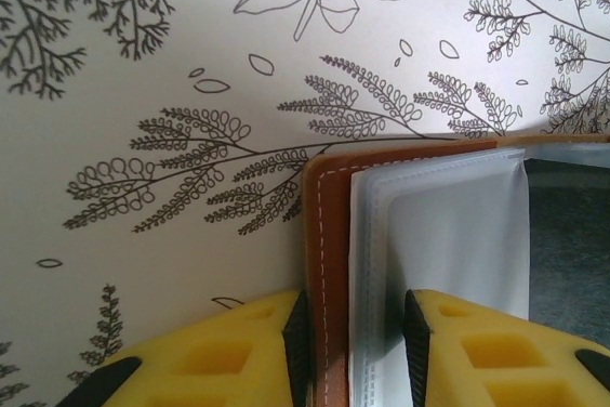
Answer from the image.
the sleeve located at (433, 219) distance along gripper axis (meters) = 0.011
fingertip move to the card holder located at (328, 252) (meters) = left 0.006; up 0.018; back 0.003
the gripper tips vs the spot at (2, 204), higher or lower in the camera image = lower
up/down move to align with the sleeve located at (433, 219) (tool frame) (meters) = up 0.016
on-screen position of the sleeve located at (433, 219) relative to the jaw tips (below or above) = above
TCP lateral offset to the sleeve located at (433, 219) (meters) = right 0.017
